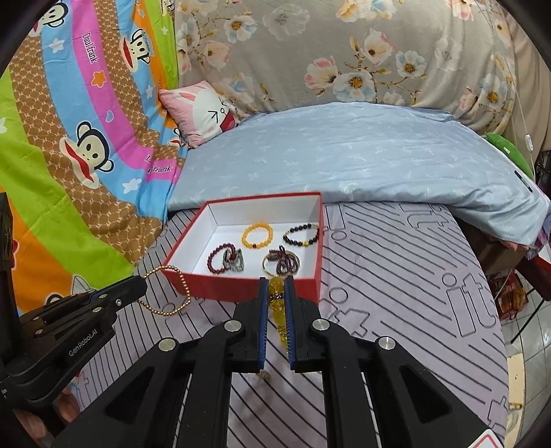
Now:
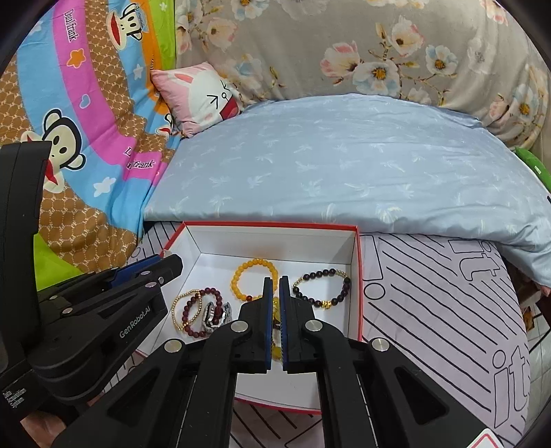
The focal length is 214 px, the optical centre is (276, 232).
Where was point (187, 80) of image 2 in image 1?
[191, 98]
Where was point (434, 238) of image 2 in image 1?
[387, 203]
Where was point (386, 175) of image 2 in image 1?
[350, 164]
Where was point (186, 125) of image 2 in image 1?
[191, 137]
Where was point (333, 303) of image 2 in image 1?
[310, 243]
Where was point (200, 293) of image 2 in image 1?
[219, 247]
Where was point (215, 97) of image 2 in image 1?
[215, 112]
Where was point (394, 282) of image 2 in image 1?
[353, 230]
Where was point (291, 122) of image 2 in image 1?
[281, 131]
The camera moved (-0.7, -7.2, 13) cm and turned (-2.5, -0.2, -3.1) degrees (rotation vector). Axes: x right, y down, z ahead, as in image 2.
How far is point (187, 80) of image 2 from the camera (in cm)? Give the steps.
Match in image 1: (191, 98)
Lens distortion: too large to triangulate
Estimated depth ≈ 63.2 cm
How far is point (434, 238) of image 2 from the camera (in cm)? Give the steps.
Match in image 1: (387, 203)
Lens distortion: too large to triangulate
Estimated depth ≈ 25.6 cm
